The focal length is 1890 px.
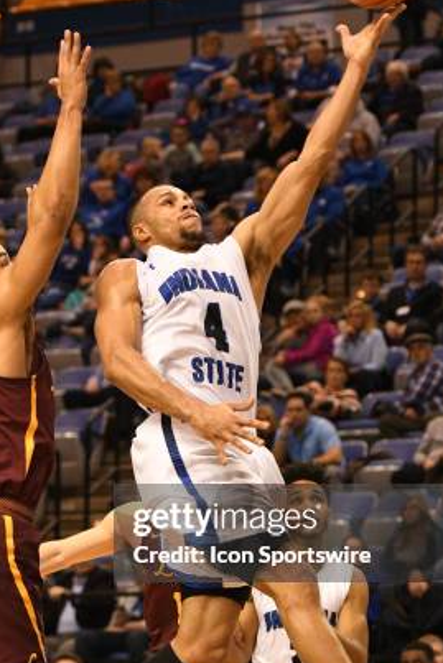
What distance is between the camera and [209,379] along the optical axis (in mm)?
6717

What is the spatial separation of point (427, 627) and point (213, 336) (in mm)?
5018

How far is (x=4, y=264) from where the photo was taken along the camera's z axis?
6302 millimetres

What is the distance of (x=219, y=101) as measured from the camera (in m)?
19.3

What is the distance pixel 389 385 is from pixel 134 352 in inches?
316

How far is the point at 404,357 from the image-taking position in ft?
47.9

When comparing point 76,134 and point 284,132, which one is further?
point 284,132

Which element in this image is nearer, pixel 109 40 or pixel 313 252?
pixel 313 252

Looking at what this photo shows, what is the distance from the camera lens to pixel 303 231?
16.9 metres

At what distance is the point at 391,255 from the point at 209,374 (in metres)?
10.3

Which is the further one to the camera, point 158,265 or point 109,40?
point 109,40

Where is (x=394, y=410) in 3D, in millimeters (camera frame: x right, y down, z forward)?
(1255, 574, 13726)

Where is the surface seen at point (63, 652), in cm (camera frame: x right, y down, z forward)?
(-96, 196, 1145)

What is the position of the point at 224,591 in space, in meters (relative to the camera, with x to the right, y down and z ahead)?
(0.01, 0.90, 6.49)

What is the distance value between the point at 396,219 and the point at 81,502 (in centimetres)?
416

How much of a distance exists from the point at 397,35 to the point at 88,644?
34.4ft

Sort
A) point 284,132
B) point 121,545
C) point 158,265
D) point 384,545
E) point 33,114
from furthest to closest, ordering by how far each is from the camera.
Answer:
point 33,114, point 284,132, point 384,545, point 121,545, point 158,265

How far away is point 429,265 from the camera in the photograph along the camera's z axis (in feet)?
50.9

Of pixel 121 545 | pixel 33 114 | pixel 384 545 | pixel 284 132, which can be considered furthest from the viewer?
pixel 33 114

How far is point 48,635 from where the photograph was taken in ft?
41.5

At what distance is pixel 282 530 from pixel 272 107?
37.6 ft

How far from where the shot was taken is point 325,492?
36.0ft

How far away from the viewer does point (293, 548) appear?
6.68m
